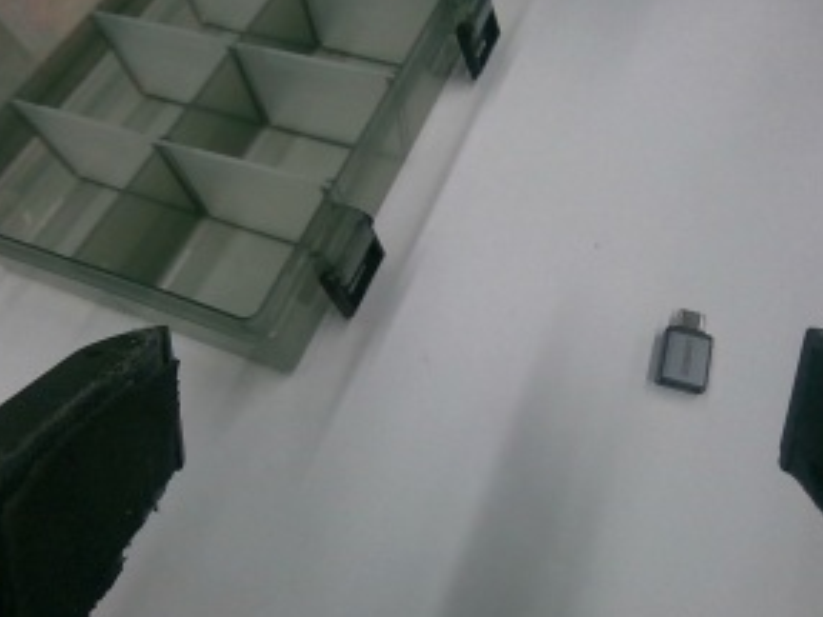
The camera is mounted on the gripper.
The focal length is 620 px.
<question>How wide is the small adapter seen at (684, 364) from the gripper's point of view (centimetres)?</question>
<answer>1.5 cm</answer>
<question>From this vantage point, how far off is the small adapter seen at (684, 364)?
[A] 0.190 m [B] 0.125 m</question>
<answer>[A]</answer>
